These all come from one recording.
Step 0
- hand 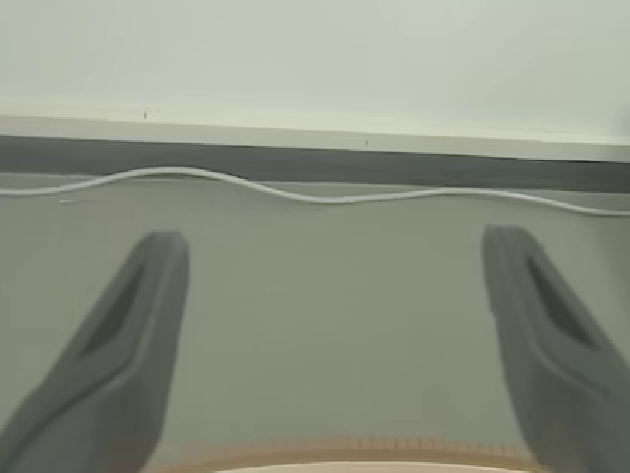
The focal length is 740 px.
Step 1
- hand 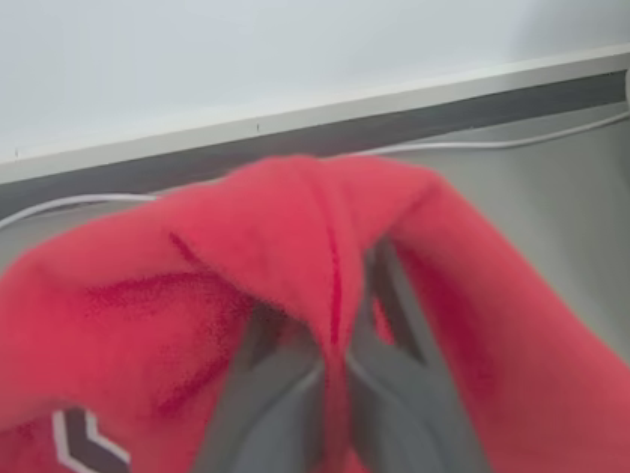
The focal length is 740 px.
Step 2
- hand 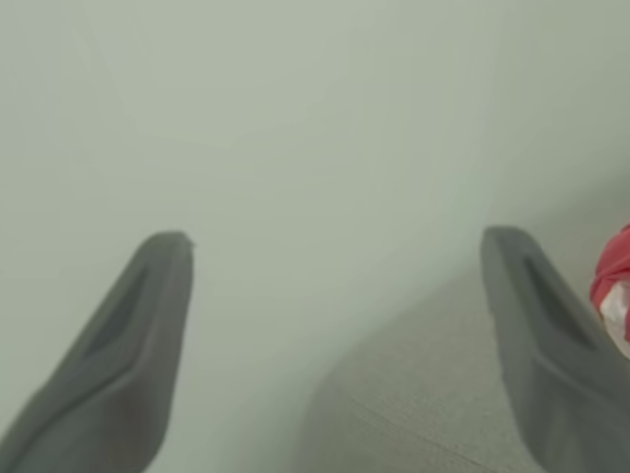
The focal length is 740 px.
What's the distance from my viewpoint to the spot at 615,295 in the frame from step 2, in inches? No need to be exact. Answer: 21 inches.
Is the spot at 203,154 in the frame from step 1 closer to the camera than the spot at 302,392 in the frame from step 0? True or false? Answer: False.
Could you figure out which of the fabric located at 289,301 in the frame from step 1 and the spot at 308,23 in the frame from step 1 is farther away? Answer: The spot at 308,23 in the frame from step 1.
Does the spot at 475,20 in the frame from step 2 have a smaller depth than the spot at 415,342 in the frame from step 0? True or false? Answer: False.
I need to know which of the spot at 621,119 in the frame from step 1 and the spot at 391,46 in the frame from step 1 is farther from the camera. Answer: The spot at 621,119 in the frame from step 1.
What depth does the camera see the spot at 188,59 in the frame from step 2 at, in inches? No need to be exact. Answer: 25 inches.
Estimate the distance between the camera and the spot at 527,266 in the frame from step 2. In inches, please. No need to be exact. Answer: 4 inches.
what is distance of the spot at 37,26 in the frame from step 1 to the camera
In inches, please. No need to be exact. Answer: 23 inches.
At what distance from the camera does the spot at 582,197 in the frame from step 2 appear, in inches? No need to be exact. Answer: 45 inches.
